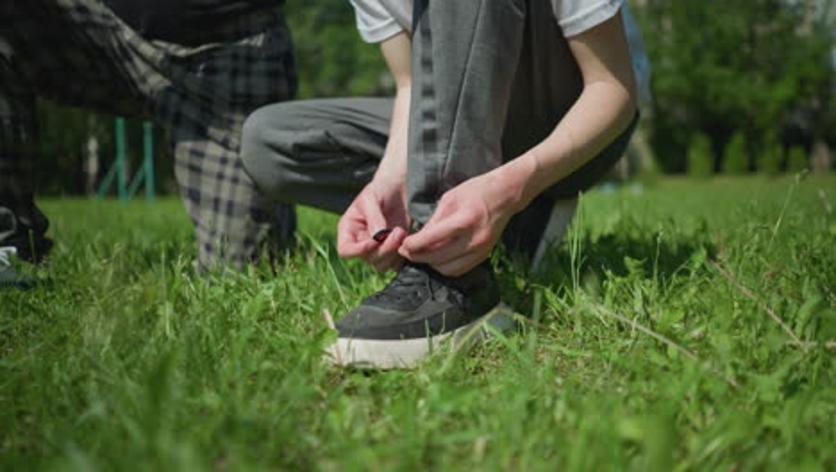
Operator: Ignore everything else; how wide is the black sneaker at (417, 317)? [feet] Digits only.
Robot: 0.4
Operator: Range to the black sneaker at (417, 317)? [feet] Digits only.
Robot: 4.2
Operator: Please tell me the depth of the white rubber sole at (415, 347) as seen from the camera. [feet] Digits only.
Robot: 4.1
